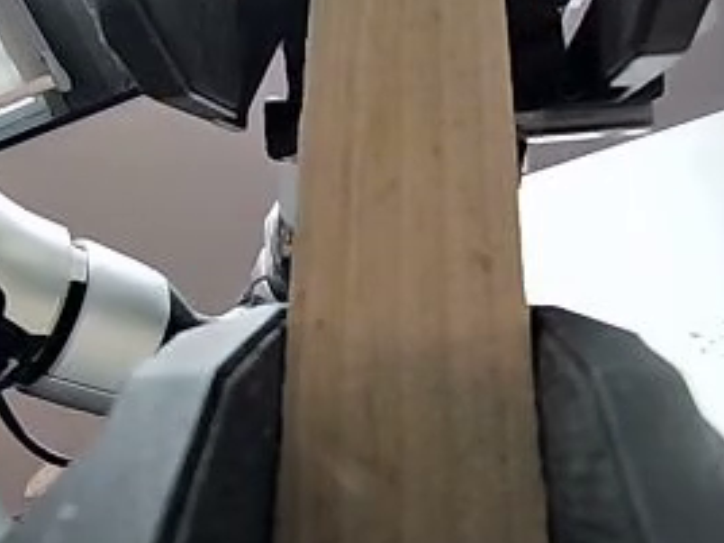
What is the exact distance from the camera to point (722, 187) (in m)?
0.664

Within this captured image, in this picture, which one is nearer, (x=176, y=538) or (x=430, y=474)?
(x=176, y=538)

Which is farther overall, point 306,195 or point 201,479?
point 306,195

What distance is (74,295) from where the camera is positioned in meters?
0.382

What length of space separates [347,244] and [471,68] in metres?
0.033

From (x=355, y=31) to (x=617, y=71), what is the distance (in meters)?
0.070

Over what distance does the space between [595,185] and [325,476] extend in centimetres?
73.8

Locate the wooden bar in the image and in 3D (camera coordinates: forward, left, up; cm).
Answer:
(401, 260), at (9.7, -0.5, 0.1)

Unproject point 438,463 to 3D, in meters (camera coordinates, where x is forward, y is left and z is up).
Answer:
(0.087, -0.008, -0.021)

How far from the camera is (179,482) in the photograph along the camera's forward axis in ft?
0.219

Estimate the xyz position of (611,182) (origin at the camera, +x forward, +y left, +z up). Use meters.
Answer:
(0.771, -0.241, 0.086)

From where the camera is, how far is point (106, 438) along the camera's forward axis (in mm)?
73

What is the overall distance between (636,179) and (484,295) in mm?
708

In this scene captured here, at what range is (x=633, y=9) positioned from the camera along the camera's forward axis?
14.7cm

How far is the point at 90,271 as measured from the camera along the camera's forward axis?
0.390 metres

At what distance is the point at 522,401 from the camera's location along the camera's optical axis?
89 mm

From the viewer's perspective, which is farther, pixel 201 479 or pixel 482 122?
pixel 482 122

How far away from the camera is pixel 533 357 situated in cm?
9.2
